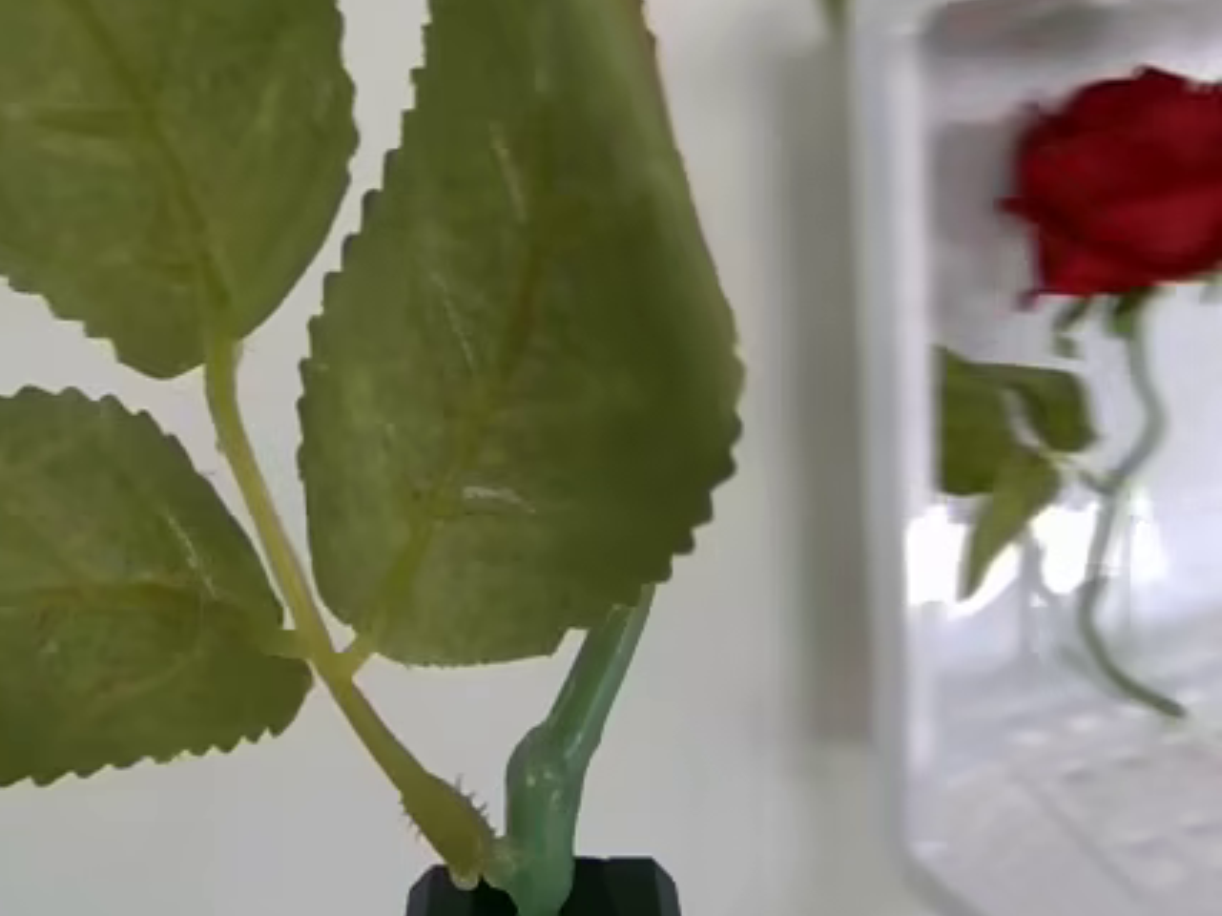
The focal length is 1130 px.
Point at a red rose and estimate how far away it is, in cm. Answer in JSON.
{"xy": [1120, 181], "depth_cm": 33.6}
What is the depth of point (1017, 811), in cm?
45.0
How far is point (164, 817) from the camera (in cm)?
40.7
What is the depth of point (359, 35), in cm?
34.4
